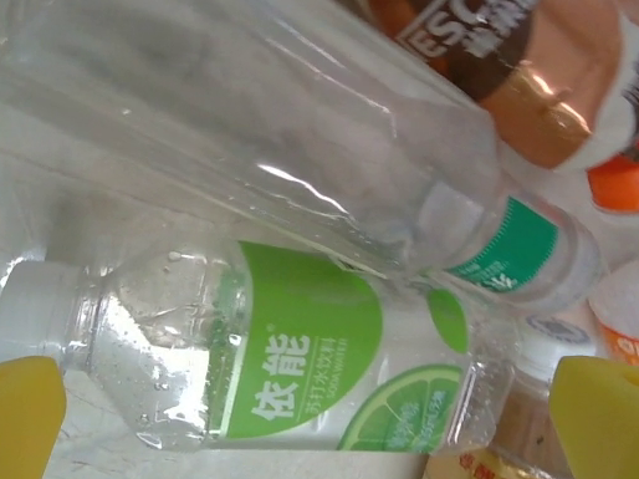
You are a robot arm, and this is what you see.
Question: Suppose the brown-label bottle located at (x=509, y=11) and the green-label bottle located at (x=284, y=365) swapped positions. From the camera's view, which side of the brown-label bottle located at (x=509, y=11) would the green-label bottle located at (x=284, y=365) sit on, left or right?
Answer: right

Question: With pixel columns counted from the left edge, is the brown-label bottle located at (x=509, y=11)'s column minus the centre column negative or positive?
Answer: positive

